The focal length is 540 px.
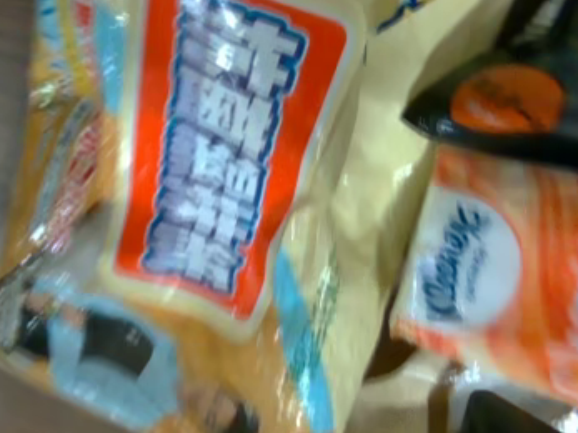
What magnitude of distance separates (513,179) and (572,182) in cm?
1.1

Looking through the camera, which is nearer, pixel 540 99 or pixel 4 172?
pixel 540 99

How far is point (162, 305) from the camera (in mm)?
154

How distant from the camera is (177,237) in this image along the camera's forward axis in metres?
0.14

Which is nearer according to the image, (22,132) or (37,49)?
(37,49)

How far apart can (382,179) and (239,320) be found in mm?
55

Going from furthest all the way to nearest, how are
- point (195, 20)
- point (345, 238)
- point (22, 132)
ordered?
point (22, 132)
point (345, 238)
point (195, 20)

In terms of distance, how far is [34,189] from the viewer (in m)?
0.15

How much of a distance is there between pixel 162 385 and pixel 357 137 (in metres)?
0.10

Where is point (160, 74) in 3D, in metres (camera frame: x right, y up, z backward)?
(-0.029, 0.032, -0.120)

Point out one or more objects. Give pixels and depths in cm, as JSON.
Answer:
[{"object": "orange packet", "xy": [563, 303], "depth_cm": 12.5}]

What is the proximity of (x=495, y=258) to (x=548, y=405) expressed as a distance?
6.1cm

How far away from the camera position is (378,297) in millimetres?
144

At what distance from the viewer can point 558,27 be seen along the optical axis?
0.407ft

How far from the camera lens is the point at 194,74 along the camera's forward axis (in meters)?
0.12

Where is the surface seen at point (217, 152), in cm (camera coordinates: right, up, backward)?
(-1.7, 1.5, -12.8)

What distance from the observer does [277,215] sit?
0.13m

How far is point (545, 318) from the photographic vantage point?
127mm
